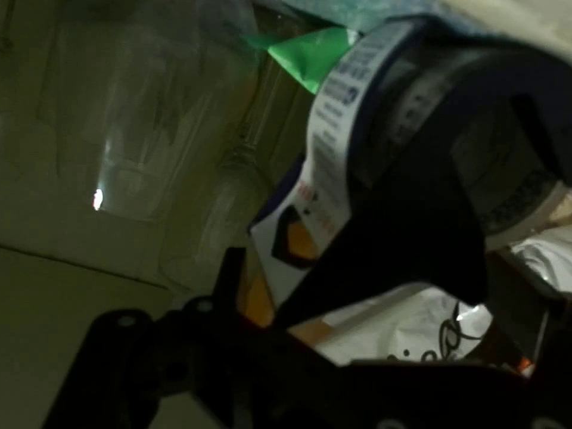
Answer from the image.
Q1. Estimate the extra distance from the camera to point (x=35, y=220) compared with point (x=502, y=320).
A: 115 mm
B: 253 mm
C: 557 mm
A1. B

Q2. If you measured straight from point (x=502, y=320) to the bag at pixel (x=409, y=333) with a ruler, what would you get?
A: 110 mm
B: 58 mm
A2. B

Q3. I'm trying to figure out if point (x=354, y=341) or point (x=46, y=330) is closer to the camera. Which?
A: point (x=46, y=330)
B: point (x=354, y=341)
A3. B

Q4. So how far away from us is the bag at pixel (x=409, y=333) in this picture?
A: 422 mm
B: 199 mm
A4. B

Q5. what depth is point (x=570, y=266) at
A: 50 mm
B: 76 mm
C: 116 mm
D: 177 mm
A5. D

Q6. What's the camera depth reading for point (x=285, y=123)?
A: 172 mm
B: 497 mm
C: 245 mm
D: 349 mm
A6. D

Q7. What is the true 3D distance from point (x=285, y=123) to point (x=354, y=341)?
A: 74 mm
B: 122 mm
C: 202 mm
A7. C

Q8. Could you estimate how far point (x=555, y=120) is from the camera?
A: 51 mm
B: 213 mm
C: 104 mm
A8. C

